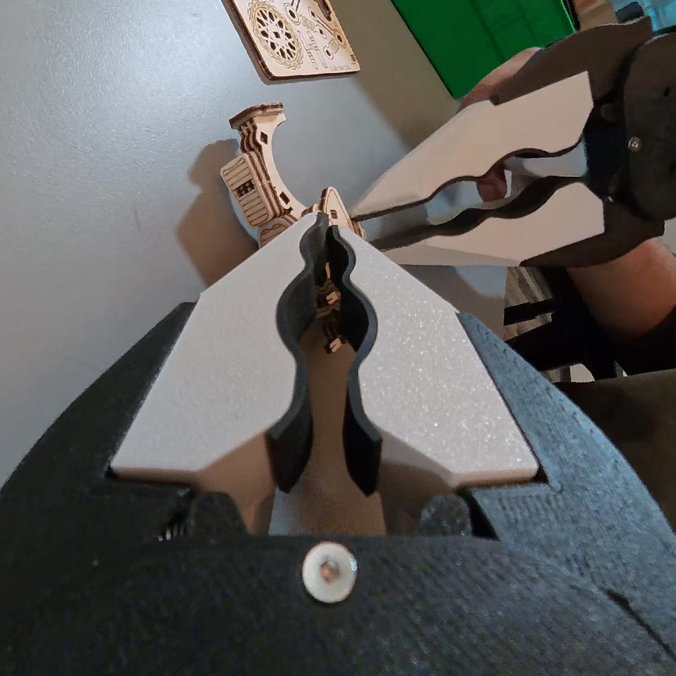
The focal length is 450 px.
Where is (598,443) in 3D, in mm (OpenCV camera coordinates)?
(40, 15, 72)

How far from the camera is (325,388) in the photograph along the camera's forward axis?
176mm

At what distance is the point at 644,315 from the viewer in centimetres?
38.1

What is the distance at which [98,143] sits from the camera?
0.396ft

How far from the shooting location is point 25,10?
0.110m

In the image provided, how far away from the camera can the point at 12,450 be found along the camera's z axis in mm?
99

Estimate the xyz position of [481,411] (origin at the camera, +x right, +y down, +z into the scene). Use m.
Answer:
(0.024, 0.011, 0.076)

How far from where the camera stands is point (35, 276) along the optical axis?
0.345ft

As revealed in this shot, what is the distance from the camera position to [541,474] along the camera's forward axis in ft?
0.226

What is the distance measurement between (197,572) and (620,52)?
206 mm

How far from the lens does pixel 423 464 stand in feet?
0.230

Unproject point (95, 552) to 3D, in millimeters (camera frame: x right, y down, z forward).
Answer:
(-30, 25, 61)

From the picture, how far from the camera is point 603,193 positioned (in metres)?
0.178
